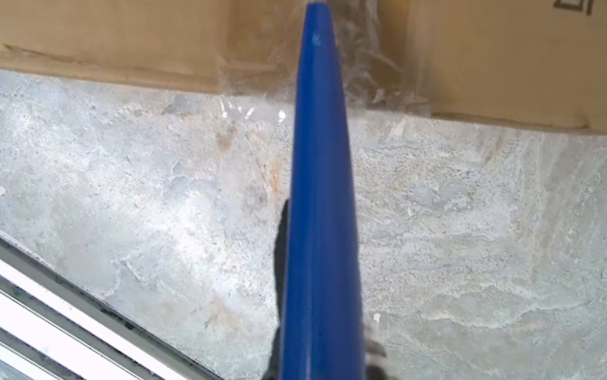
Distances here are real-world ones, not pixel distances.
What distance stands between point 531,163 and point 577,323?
13.5 centimetres

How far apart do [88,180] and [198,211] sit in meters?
0.07

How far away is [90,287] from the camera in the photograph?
32.4cm

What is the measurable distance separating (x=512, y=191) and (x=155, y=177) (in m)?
0.26

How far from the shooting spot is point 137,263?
323 mm

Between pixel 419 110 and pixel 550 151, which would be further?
pixel 550 151

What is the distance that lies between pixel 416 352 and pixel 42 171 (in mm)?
299

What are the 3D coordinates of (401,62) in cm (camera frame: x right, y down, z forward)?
(2.7, -3.3, 12.2)

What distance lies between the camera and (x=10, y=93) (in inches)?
11.27

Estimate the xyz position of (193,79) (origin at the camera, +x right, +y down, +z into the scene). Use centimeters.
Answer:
(-3.0, -2.8, 12.0)

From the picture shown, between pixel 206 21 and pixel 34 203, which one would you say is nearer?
pixel 206 21

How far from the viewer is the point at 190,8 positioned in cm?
11.6

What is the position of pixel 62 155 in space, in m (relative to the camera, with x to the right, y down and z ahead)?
(-0.160, -0.023, 0.299)

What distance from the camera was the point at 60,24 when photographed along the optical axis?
0.12 meters

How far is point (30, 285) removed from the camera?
31.8 centimetres

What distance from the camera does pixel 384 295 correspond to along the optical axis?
35.0 centimetres

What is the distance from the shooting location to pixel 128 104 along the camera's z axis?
0.29m

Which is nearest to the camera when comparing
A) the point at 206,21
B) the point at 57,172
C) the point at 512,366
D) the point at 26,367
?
the point at 206,21

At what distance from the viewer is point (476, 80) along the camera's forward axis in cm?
12.4

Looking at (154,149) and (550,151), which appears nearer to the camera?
(154,149)

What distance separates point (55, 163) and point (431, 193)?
0.857 ft

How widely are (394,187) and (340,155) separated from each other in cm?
25.2

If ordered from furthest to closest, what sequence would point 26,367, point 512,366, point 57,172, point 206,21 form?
point 512,366, point 26,367, point 57,172, point 206,21
